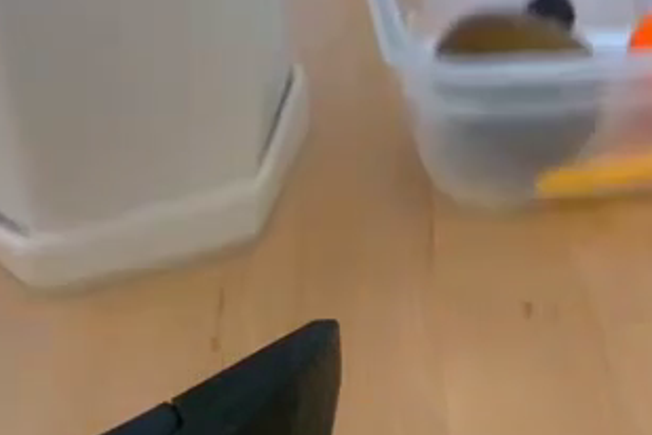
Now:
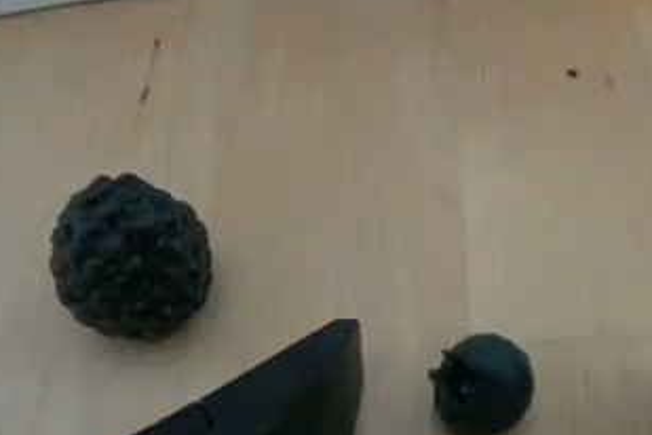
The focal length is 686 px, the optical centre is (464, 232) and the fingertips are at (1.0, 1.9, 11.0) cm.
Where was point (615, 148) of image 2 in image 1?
[559, 366]
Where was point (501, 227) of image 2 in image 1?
out of view
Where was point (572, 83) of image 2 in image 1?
[528, 312]
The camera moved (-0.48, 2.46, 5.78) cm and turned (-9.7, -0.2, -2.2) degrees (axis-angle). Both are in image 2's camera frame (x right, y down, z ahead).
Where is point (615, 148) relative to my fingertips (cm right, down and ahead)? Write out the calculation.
Match in image 1: (559, 366)
Lens distortion: small
With the camera's turn undone = (559, 366) rotated by (9.7, 0.2, 2.2) degrees = (557, 252)
Disparity in y = 252 - 148 = 104 px
Pixels from centre = 252 - 232 = 20 px
Depth = (focal length * move down - pixels from centre * move ahead) / disparity = (686 * 2.46 - 20 * 5.78) / 104 = (1687.56 - 115.6) / 104 = 1571.96 / 104 = 15.1 cm
Right of the camera = (x - centre x) * depth / focal length = (615 - 464) * 15.1 / 686 = 3.3 cm
Down from the camera = (y - centre y) * depth / focal length = (148 - 232) * 15.1 / 686 = -1.8 cm
From the fingertips = (right, down, depth) - fingertips = (3.3, -1.8, 15.1) - (1.0, 1.9, 11.0) = (2.3, -3.7, 4.1) cm
Between the fingers? no
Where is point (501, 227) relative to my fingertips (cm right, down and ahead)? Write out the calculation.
Match in image 1: out of view, so can't triangulate
Depth ~ 12.9 cm
Right of the camera = (x - centre x) * depth / focal length = (501 - 464) * 12.9 / 686 = 0.7 cm
Down from the camera = (y - centre y) * depth / focal length = (227 - 232) * 12.9 / 686 = -0.1 cm
From the fingertips = (right, down, depth) - fingertips = (0.7, -0.1, 12.9) - (1.0, 1.9, 11.0) = (-0.3, -2.0, 1.9) cm
Between the fingers? no
